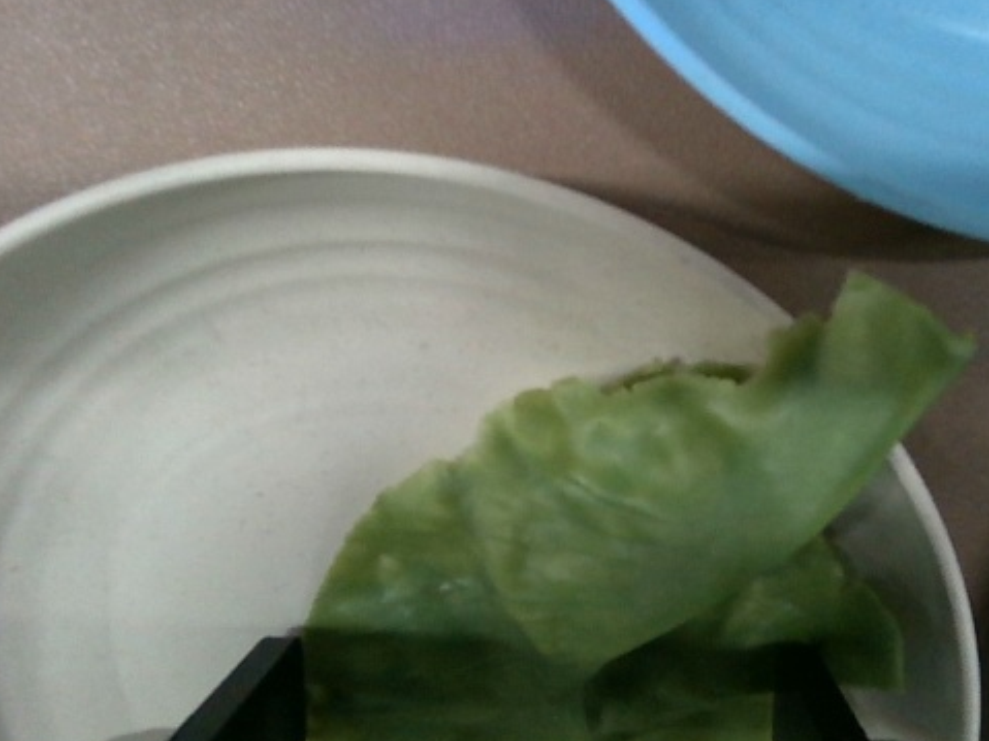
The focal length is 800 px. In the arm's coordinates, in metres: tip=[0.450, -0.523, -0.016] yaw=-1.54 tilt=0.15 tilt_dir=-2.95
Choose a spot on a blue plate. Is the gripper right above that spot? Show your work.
Blue plate: pixel (956, 40)
Spot straight below the gripper: (540, 682)
Gap right in the picture ≈ 0.066 m
Gap up in the picture ≈ 0.119 m
Picture right, in the arm's axes = (cos(yaw), sin(yaw)) = (cos(-1.54), sin(-1.54)) = (0.031, -1.000)
Picture up, in the arm's axes = (-sin(yaw), cos(yaw)) = (1.000, 0.031)
Move = gap right * picture right + gap up * picture up = 0.066 * (0.031, -1.000) + 0.119 * (1.000, 0.031) = (0.121, -0.062) m
New position = tip + move = (0.450, -0.523) + (0.121, -0.062) = (0.571, -0.585) m
Length of the move = sqrt(0.121^2 + (-0.062)^2) = 0.136 m
Lined up (within 0.02 m)? 0.136 >= 0.02, so no
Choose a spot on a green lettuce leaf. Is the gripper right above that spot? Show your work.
Green lettuce leaf: pixel (605, 558)
Spot straight below the gripper: (540, 682)
Gap right in the picture ≈ 0.012 m
Gap up in the picture ≈ 0.043 m
Picture right, in the arm's axes = (cos(yaw), sin(yaw)) = (cos(-1.54), sin(-1.54)) = (0.031, -1.000)
Picture up, in the arm's axes = (-sin(yaw), cos(yaw)) = (1.000, 0.031)
Move = gap right * picture right + gap up * picture up = 0.012 * (0.031, -1.000) + 0.043 * (1.000, 0.031) = (0.043, -0.011) m
New position = tip + move = (0.450, -0.523) + (0.043, -0.011) = (0.493, -0.534) m
Length of the move = sqrt(0.043^2 + (-0.011)^2) = 0.044 m
Lined up (within 0.02 m)? 0.044 >= 0.02, so no
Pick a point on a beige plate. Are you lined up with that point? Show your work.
Beige plate: pixel (151, 455)
Spot straight below the gripper: (540, 682)
Gap right in the picture ≈ -0.064 m
Gap up in the picture ≈ 0.056 m
Picture right, in the arm's axes = (cos(yaw), sin(yaw)) = (cos(-1.54), sin(-1.54)) = (0.031, -1.000)
Picture up, in the arm's axes = (-sin(yaw), cos(yaw)) = (1.000, 0.031)
Move = gap right * picture right + gap up * picture up = -0.064 * (0.031, -1.000) + 0.056 * (1.000, 0.031) = (0.054, 0.066) m
New position = tip + move = (0.450, -0.523) + (0.054, 0.066) = (0.504, -0.457) m
Length of the move = sqrt(0.054^2 + 0.066^2) = 0.085 m
Lined up (within 0.02 m)? 0.085 >= 0.02, so no
